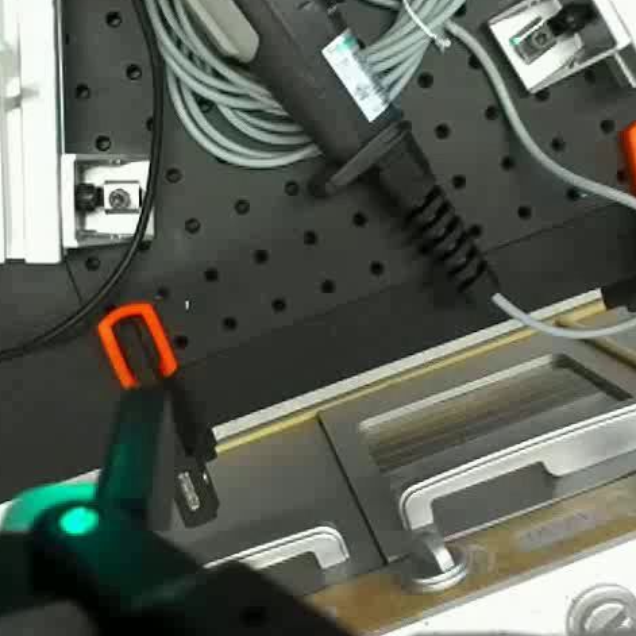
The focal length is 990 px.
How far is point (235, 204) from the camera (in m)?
0.476
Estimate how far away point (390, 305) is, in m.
0.501
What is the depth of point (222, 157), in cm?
46.8
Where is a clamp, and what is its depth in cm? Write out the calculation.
Pixel: (196, 494)
Edge pixels: (120, 308), (215, 516)
Apparent span = √((215 - 120)² + (516 - 308)²) = 229 px
Real span ≈ 10.9 cm
Distance from the camera = focal length · real span / apparent span = 990 · 10.9 / 229 = 47.1 cm
